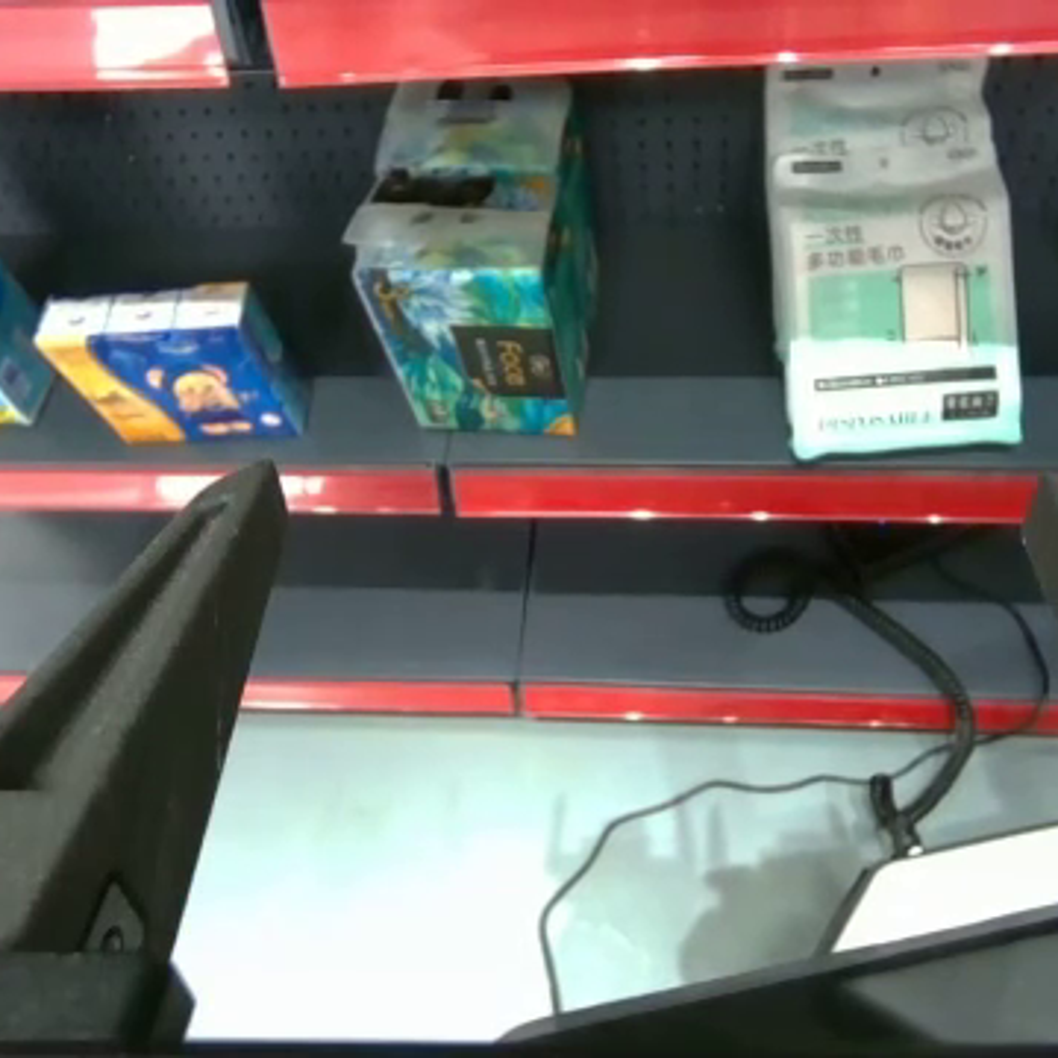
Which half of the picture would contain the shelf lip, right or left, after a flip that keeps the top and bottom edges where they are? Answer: right
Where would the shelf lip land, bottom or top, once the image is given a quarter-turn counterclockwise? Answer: bottom
